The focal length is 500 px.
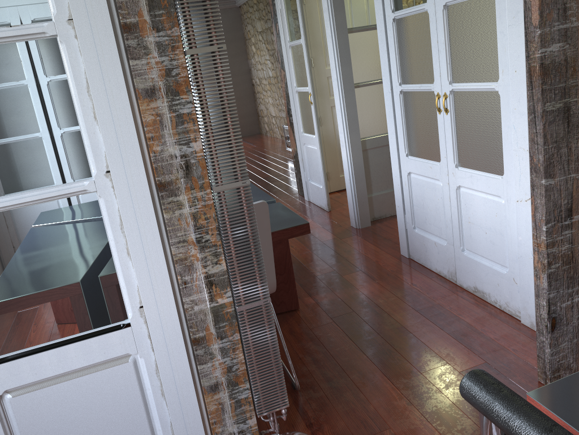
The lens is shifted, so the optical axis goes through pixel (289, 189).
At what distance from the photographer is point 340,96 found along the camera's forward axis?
13.0ft

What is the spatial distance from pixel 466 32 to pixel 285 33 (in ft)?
8.74

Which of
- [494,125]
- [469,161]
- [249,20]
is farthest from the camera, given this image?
[249,20]

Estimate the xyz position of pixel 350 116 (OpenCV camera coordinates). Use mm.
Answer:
(490, -578, 3995)

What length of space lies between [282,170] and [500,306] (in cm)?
468

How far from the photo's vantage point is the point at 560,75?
1.74 meters

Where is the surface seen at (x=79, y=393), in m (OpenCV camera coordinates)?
(-0.64, 0.62, 1.53)

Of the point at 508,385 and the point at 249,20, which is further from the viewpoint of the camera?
the point at 249,20

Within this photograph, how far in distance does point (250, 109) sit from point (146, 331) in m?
10.1

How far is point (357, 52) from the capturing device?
4032mm

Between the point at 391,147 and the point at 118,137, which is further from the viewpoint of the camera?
the point at 391,147

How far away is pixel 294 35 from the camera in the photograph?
4.66 metres

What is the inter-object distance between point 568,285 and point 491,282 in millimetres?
739

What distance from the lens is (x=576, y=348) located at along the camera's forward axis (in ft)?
6.61

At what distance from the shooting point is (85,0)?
1323mm

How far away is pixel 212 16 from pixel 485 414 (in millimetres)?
1201

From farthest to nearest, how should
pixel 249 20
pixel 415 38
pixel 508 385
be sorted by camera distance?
pixel 249 20 → pixel 415 38 → pixel 508 385

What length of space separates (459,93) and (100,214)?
1916 millimetres

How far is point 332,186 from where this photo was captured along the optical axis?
544 centimetres

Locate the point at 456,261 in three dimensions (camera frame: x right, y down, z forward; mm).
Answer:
(977, 421, 2938)

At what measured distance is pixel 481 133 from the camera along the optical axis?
2505mm

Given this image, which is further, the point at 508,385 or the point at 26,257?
the point at 508,385

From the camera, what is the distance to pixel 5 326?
56.3 inches
